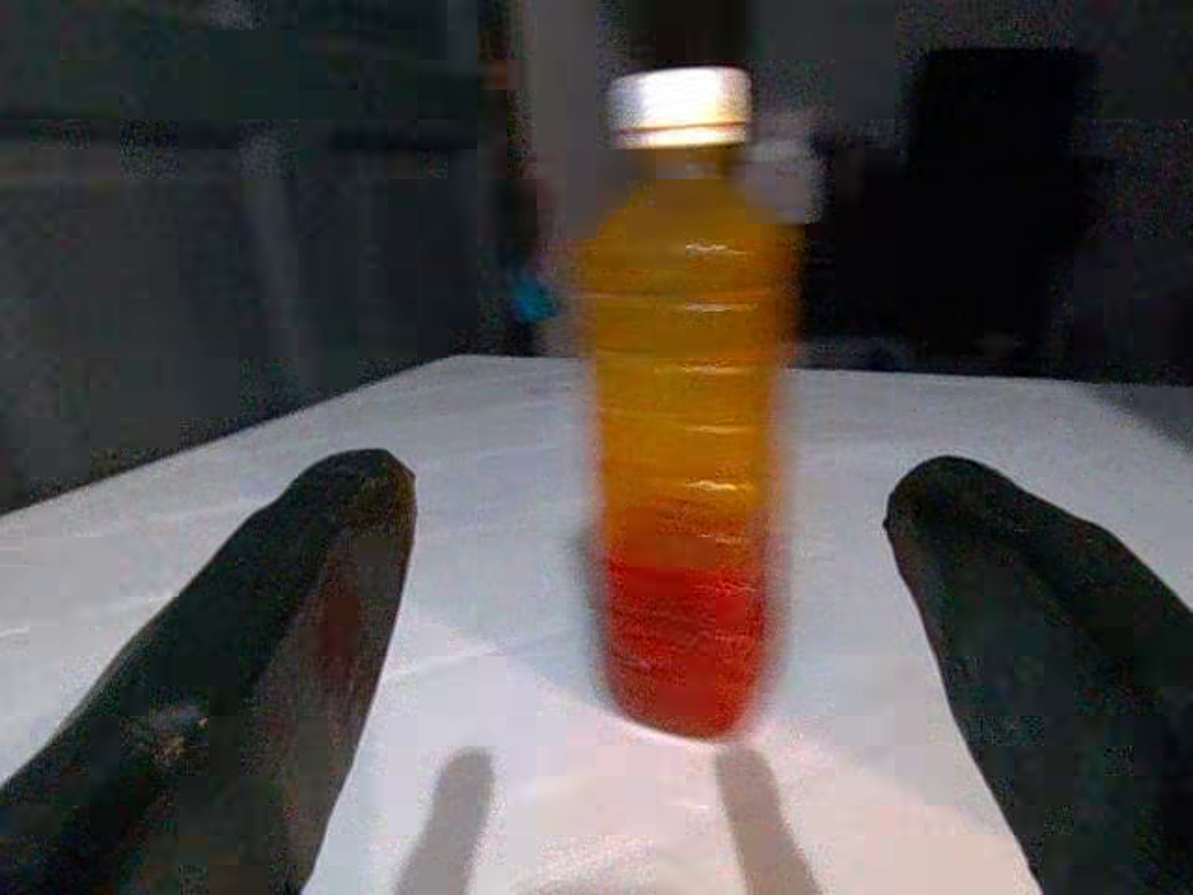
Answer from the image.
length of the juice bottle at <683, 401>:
19.9 centimeters
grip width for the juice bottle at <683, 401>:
5.1 centimeters
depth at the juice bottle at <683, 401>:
20.8 centimeters
